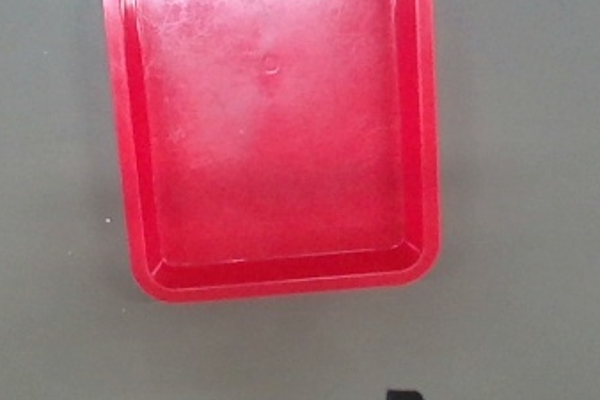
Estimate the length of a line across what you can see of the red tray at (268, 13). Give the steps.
Real size ≈ 26.1 cm
Opposite edges: (115, 105), (433, 78)
Size in the image = √((433 − 115)² + (105 − 78)²) = 319 px
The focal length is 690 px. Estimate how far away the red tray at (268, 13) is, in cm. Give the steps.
Depth = focal length × real size ÷ size in the image = 690 × 26.1 ÷ 319 = 56.5 cm
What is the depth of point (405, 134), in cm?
59.1
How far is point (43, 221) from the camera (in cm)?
60.8
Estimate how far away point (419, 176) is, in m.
0.580
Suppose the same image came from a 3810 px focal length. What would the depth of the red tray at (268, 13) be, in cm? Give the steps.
Depth = focal length × real size ÷ size in the image = 3810 × 26.1 ÷ 319 = 311.7 cm
